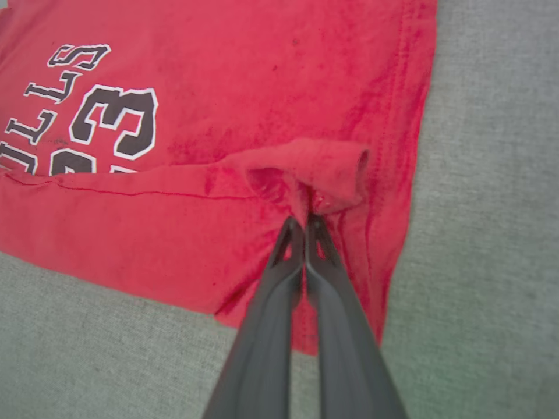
Say which is more distant from the camera: the garment seen at [255, 81] or the spot at pixel [52, 68].
A: the garment seen at [255, 81]
B: the spot at pixel [52, 68]
B
Would you say the spot at pixel [133, 146] or the spot at pixel [227, 304] is farther from the camera?
A: the spot at pixel [227, 304]
B: the spot at pixel [133, 146]
B
What's the distance to the spot at pixel [25, 83] from the camera position?
A: 38 cm
B: 24 cm
B
In this image, is the spot at pixel [70, 245] over 10 cm away from the camera?
A: No
B: Yes
B
camera to the spot at pixel [162, 154] distance pls
A: 60 cm
B: 31 cm
C: 16 cm
D: 9 cm
C
Need depth of the spot at pixel [525, 402] from the camera.
A: 6 cm
B: 3 cm
C: 9 cm
D: 4 cm
C
